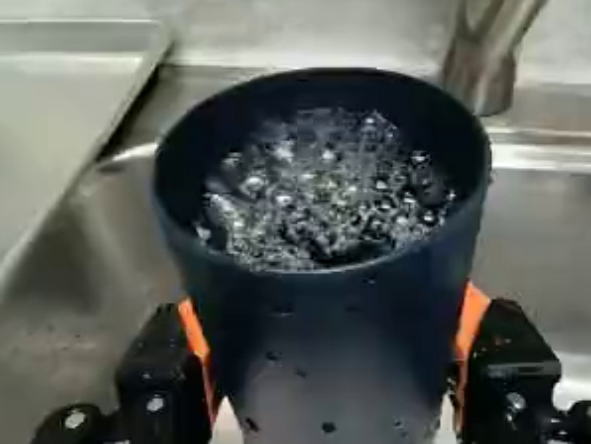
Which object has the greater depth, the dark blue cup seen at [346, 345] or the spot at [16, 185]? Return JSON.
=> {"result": "spot at [16, 185]"}
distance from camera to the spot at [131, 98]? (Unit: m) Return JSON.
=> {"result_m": 0.339}
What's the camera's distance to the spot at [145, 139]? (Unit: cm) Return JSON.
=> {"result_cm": 33.7}
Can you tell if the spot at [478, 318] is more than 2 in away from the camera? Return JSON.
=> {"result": true}
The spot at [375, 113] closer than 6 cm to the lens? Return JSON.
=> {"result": false}
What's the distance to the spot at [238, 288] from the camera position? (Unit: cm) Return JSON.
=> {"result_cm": 8.3}
